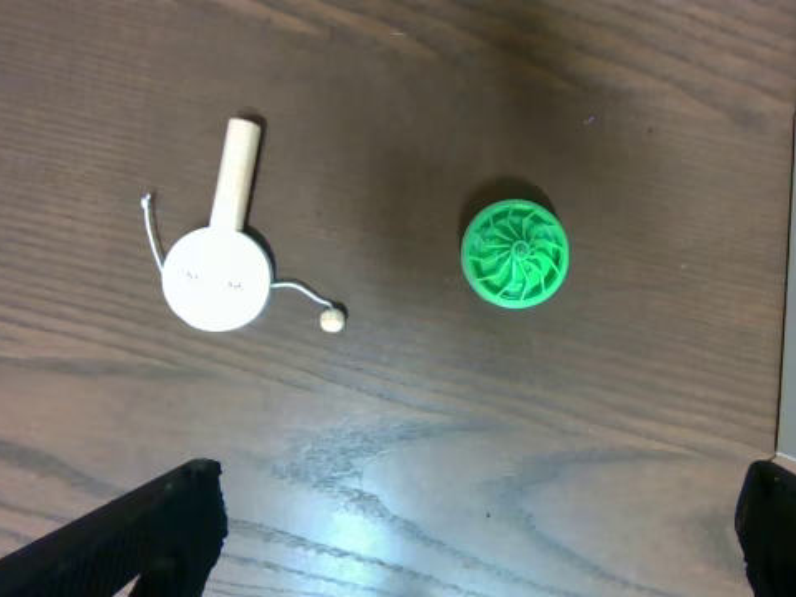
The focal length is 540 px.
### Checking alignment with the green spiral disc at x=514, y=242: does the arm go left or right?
Relative to the gripper, the green spiral disc at x=514, y=242 is on the right.

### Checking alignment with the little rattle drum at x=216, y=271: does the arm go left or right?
Relative to the gripper, the little rattle drum at x=216, y=271 is on the left.

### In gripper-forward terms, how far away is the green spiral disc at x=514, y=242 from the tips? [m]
Looking down the gripper's axis, the fingertips are behind the green spiral disc at x=514, y=242 by 0.168 m.

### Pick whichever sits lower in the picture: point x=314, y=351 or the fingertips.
The fingertips are lower in the picture.

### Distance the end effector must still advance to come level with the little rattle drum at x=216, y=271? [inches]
Only counting the approach direction, the little rattle drum at x=216, y=271 is forward of the fingertip plane by 6.6 in.

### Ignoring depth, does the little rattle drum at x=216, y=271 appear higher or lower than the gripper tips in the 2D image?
In the 2D image, the little rattle drum at x=216, y=271 appears higher than the gripper tips.

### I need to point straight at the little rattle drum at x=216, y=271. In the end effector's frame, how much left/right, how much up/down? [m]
To line the gripper up with the little rattle drum at x=216, y=271 in its own frame, it should move 0.123 m to the left and 0.029 m down.

